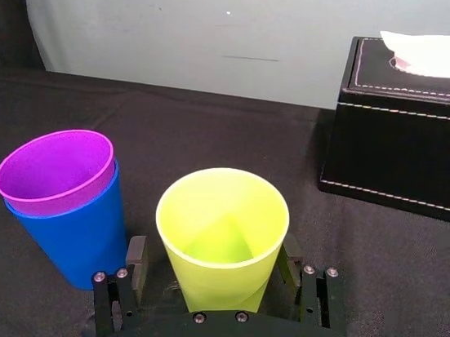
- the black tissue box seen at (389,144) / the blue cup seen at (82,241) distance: 214 mm.
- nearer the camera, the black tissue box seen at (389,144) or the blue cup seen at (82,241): The blue cup.
